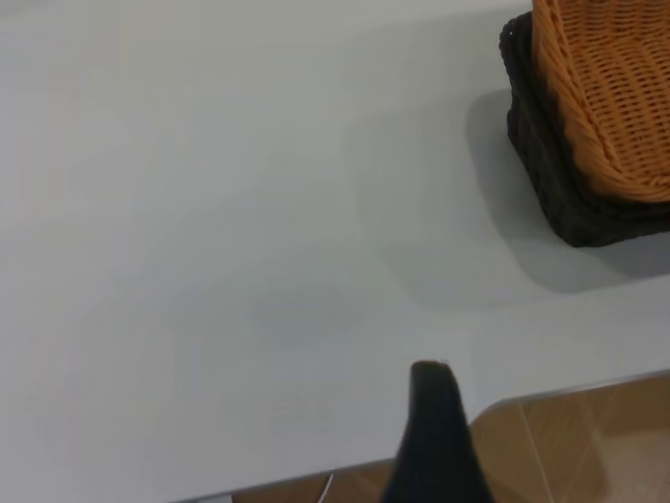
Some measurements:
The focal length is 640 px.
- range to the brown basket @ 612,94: 0.52 m
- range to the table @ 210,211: 0.54 m
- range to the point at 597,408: 1.25 m
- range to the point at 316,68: 0.61 m
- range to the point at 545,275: 0.52 m
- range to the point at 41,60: 0.61 m
